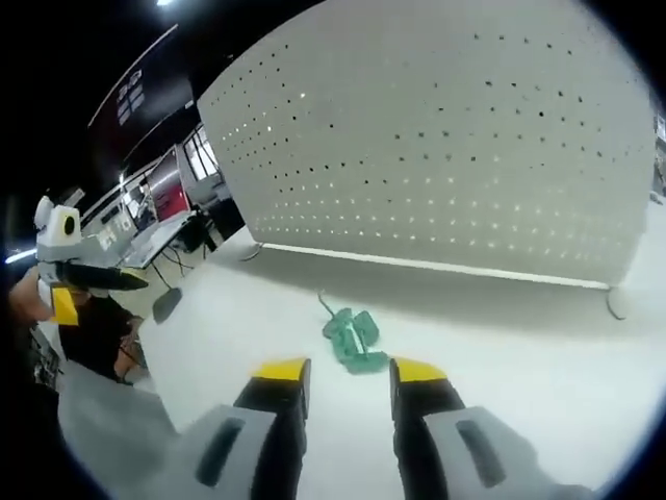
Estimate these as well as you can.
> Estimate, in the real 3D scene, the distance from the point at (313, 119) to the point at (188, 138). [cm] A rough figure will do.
697 cm
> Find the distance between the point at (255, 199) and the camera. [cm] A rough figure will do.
39 cm
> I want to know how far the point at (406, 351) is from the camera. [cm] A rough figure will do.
21 cm
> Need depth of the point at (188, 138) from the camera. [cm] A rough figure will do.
445 cm
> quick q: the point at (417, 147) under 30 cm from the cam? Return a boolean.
True
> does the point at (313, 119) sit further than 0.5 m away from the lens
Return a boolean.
False
